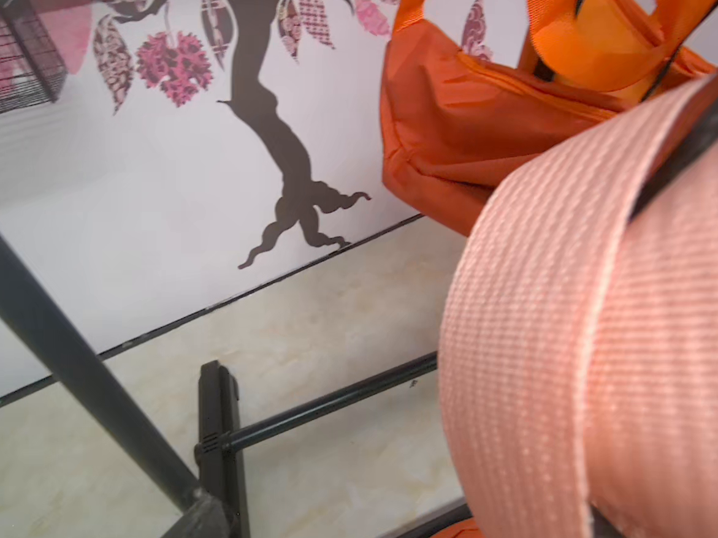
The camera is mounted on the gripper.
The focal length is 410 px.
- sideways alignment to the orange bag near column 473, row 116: right by 7.0 centimetres
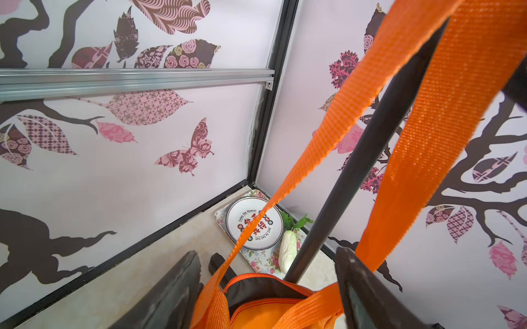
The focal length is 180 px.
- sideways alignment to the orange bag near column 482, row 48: right by 9.0 centimetres
